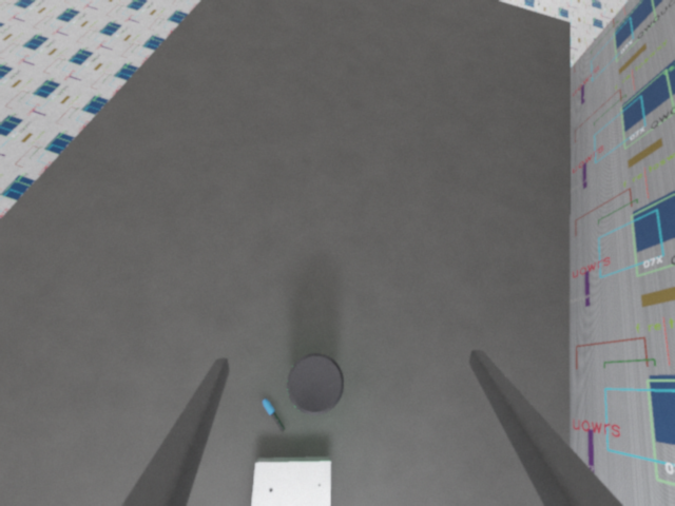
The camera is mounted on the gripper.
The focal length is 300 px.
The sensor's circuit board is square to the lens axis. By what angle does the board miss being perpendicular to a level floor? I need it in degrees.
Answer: about 66 degrees
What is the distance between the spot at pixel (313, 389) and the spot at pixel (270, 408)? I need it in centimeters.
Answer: about 12.2cm
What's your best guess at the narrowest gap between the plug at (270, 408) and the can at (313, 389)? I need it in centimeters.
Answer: about 3.3cm
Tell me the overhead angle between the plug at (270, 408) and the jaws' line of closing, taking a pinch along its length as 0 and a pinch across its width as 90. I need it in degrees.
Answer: about 54 degrees
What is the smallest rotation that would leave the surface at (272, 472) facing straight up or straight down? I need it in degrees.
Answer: about 0 degrees
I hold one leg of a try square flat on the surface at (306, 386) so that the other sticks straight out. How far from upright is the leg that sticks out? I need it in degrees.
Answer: about 0 degrees
